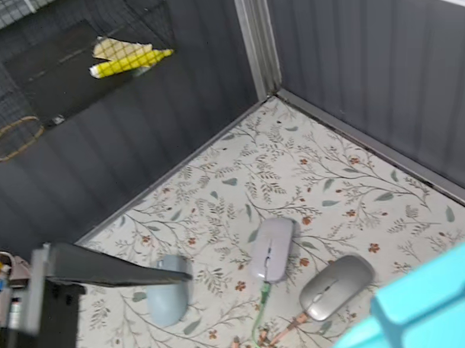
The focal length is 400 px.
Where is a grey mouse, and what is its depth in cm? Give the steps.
Position in the image: (348, 274)
Endpoints: (304, 311), (365, 261)
Apparent size = √((365 - 304)² + (311 - 261)²) = 79 px
Actual size ≈ 11.5 cm
Depth = focal length · actual size / apparent size = 400 · 11.5 / 79 = 58.2 cm
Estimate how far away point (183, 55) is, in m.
0.766
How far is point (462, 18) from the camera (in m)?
0.488
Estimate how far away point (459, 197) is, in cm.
63.7
